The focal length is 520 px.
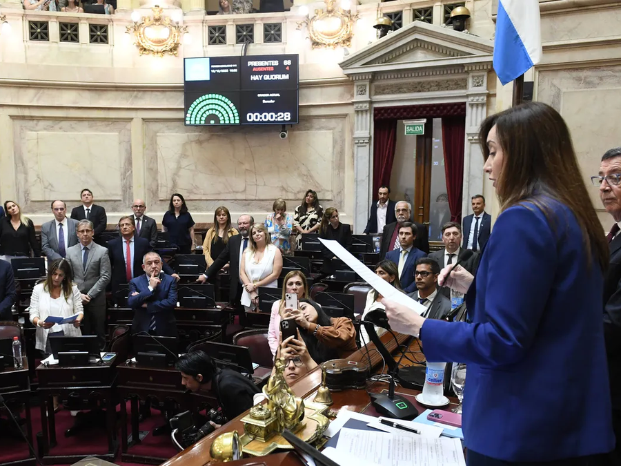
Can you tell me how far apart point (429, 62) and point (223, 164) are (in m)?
4.52

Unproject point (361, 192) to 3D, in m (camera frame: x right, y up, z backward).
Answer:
(0.98, 0.80, -10.29)

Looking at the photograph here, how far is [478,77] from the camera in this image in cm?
922

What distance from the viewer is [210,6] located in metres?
13.0

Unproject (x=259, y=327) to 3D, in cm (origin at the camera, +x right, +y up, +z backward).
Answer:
(-54, -99, -546)

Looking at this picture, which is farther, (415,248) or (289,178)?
(289,178)

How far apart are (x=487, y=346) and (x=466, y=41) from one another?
352 inches

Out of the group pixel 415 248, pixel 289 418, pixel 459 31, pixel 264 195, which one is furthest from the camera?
pixel 264 195

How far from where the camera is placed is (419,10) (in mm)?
9719

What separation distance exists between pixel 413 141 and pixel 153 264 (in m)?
6.66

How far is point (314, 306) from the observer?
3996 millimetres

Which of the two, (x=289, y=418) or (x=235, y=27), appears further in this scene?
(x=235, y=27)

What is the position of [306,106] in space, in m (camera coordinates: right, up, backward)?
(-0.08, 2.54, -10.54)

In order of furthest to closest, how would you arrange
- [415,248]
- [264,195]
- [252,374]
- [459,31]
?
[264,195] → [459,31] → [415,248] → [252,374]

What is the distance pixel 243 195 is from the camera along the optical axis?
1099 centimetres

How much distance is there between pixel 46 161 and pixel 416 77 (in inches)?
291

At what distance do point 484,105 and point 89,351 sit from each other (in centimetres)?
767

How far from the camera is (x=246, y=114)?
10.3m

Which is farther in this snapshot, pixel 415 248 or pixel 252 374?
pixel 415 248

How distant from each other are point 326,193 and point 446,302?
8315mm

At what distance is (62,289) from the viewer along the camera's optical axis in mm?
5118

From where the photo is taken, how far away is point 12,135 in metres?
9.93

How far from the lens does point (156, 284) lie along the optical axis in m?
5.29
